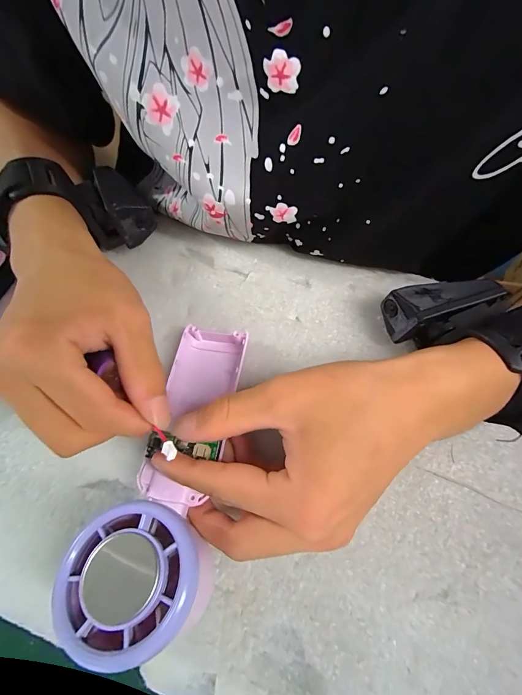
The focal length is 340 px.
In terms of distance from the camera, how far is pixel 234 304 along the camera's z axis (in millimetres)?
245

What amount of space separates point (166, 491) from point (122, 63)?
214 millimetres

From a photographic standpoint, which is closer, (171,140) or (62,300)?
(62,300)

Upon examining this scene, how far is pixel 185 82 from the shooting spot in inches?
6.70

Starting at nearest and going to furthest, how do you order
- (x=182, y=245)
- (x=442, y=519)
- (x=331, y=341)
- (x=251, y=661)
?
(x=251, y=661) < (x=442, y=519) < (x=331, y=341) < (x=182, y=245)

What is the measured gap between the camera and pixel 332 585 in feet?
0.587

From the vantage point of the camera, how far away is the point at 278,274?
0.247m

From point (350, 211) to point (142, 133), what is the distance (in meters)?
0.126

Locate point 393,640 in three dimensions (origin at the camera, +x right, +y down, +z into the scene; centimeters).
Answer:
(6.6, 14.5, 16.9)

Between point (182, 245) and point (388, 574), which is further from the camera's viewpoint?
point (182, 245)

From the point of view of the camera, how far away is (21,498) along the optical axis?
0.197 metres

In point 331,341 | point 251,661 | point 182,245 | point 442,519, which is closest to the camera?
point 251,661

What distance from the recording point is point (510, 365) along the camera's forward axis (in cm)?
15.8

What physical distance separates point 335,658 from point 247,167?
258 millimetres

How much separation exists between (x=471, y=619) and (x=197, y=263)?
0.266m

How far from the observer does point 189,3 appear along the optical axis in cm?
14.4

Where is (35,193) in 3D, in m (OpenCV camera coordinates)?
(-0.134, -0.092, 0.203)

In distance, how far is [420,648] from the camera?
167mm

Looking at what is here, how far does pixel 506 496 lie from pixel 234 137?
0.813 ft

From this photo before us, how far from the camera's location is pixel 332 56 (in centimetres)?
13.8

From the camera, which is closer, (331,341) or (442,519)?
(442,519)

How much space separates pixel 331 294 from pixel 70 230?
6.55 inches

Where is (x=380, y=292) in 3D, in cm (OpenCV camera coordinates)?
(8.5, -3.9, 24.3)
